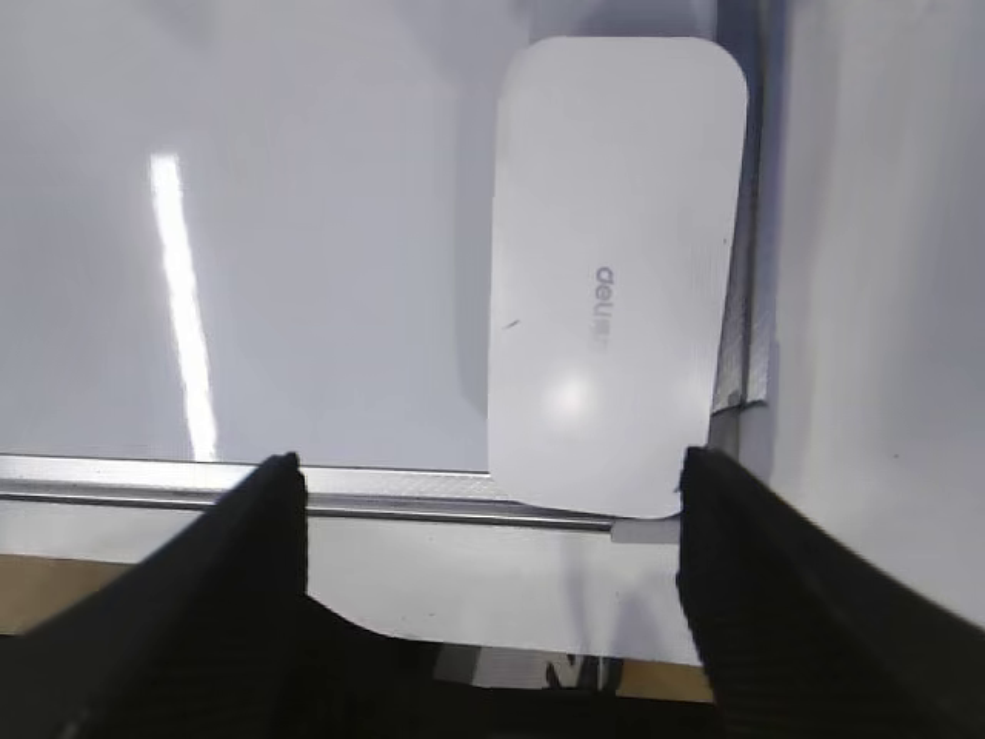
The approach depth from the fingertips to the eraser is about 91 mm.
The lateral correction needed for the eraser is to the right.
